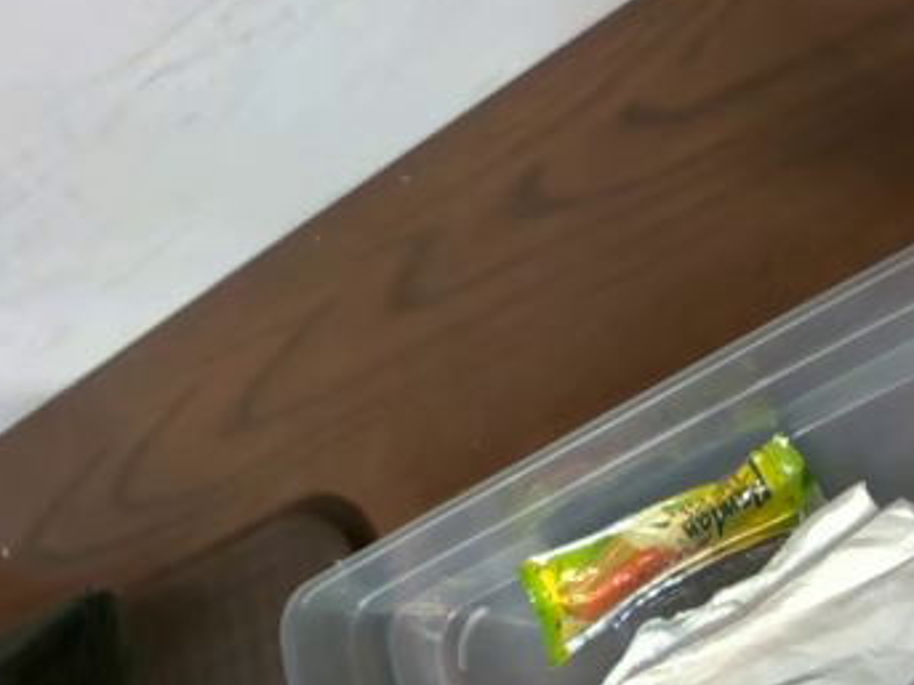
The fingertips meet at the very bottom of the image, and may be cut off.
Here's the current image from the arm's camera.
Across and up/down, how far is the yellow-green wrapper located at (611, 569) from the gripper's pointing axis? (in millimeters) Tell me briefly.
Shift 26 mm right and 163 mm down.

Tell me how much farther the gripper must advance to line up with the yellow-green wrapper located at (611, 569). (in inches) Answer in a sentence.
In the gripper's forward direction, the gap from the tips to the yellow-green wrapper located at (611, 569) measures 8.8 in.

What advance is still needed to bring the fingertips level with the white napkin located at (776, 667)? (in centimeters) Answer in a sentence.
The approach-axis offset between the TCP and the white napkin located at (776, 667) is 17.8 cm.

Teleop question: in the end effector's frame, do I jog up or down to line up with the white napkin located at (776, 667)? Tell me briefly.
You'd move down.

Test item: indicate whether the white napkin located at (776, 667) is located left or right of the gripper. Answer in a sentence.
The white napkin located at (776, 667) is positioned to the gripper's right.

